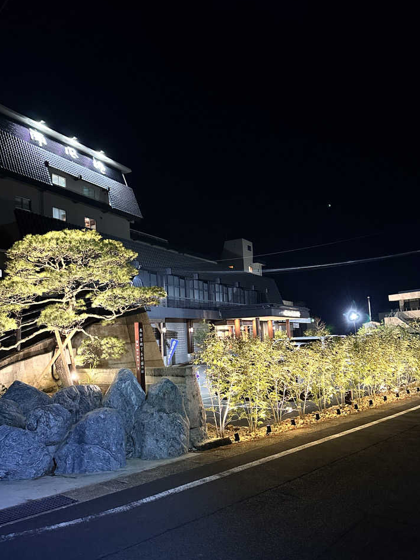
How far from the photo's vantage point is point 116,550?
4.26 metres

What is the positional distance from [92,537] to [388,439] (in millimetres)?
6533

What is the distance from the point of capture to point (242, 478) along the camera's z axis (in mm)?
6533

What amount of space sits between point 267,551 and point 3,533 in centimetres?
300

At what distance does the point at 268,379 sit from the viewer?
10632mm

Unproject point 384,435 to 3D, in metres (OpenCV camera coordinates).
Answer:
(3.73, 3.33, 9.29)

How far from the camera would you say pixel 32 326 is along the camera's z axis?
15.1 meters

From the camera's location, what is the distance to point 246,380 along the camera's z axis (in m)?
9.95

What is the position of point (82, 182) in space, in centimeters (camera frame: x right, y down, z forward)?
(-905, -689, 3085)

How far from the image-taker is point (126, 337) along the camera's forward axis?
1502 centimetres

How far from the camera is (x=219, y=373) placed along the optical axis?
9954mm

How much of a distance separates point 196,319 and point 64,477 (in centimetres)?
2601

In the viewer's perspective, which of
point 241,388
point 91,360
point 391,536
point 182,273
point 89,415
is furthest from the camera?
point 182,273

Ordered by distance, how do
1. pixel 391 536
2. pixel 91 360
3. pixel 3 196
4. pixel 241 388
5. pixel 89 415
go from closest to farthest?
pixel 391 536
pixel 89 415
pixel 241 388
pixel 91 360
pixel 3 196

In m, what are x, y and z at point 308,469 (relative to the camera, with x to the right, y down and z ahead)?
(1.57, 3.01, 6.88)

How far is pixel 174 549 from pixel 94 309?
42.5ft

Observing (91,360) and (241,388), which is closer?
(241,388)

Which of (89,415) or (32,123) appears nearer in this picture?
(89,415)

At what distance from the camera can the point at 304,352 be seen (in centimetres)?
1167

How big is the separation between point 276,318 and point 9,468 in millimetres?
32967

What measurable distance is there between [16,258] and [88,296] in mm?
2286

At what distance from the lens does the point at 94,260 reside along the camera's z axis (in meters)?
12.5

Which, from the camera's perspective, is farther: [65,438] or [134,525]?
[65,438]
